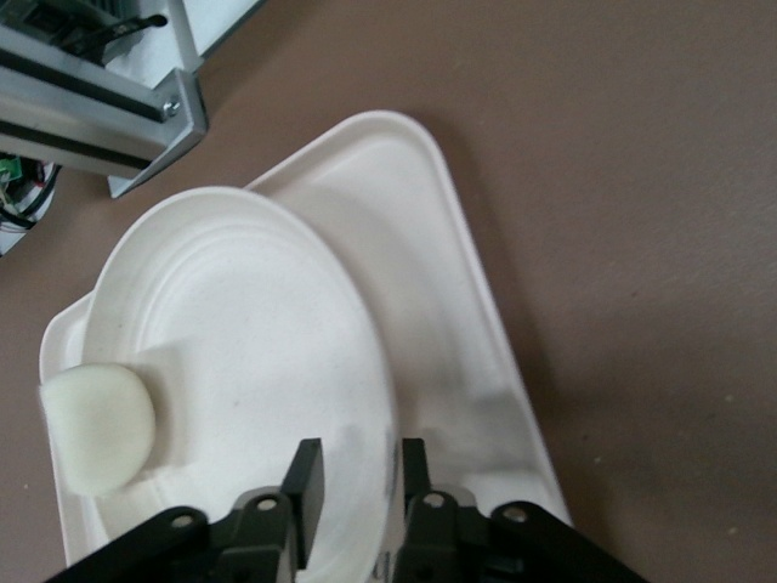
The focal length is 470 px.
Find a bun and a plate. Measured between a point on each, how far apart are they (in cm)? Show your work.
Bun: at (98, 426), depth ≈ 21.4 cm
Plate: at (244, 340), depth ≈ 22.1 cm
Difference in the image plane ≈ 7.6 cm
Depth difference = 22.1 − 21.4 = 0.7 cm
Total distance = √(difference in the image plane² + depth difference²) = √(7.6² + 0.7²) = 7.6 cm
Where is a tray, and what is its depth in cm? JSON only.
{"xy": [460, 352], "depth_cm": 17.5}
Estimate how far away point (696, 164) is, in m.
0.14
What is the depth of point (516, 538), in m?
0.10
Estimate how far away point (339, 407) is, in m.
0.19
